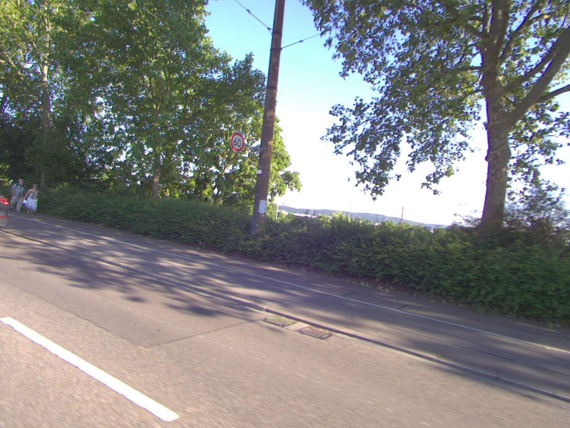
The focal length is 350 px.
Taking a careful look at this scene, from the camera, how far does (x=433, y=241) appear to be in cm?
909

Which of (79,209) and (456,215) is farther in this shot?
(79,209)

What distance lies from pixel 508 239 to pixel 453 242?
126 centimetres

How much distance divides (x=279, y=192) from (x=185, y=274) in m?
17.4

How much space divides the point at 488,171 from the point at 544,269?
3071 millimetres

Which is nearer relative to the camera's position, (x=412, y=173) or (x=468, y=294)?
(x=468, y=294)

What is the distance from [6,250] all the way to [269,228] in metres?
7.10

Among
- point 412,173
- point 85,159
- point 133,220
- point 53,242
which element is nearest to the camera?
point 53,242

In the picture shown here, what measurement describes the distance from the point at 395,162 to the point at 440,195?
2.48 meters

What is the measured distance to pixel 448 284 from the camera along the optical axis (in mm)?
8058

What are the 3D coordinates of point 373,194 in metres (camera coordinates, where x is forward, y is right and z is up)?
(11.61, 2.95, 0.62)

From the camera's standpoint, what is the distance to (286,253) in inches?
431

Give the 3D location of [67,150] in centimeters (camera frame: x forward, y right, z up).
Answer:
(2139, -1268, 356)

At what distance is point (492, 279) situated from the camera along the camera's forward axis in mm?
7668

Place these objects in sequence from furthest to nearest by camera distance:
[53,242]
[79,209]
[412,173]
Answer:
[79,209] → [412,173] → [53,242]

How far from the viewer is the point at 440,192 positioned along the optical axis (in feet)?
41.2

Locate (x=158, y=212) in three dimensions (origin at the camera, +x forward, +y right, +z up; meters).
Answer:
(14.66, -5.14, 0.07)

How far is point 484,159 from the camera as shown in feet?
31.4

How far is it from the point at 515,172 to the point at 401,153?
13.1 feet

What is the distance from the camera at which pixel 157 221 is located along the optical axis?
46.7 feet

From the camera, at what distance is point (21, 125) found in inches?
1121

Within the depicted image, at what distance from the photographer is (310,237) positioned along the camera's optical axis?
10.8 m

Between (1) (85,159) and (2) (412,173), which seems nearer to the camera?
(2) (412,173)
